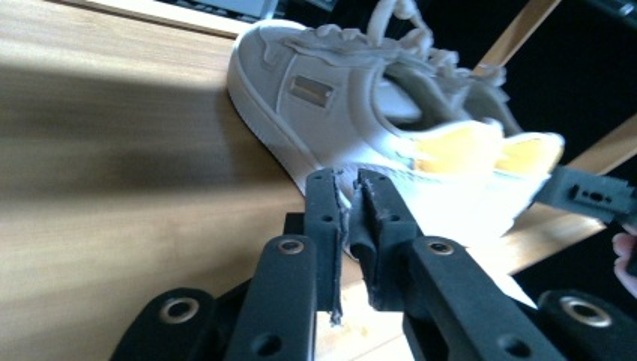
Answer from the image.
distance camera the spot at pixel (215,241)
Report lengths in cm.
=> The spot at pixel (215,241) sits about 12.1 centimetres away.
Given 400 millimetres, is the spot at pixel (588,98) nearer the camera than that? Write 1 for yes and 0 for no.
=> 0
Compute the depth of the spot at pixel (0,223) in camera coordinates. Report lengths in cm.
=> Roughly 9.5 centimetres.
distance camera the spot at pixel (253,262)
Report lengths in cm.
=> The spot at pixel (253,262) sits about 12.2 centimetres away.
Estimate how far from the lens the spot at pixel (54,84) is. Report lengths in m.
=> About 0.137 metres.
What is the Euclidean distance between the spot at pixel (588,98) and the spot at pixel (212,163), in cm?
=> Approximately 102.6 centimetres.
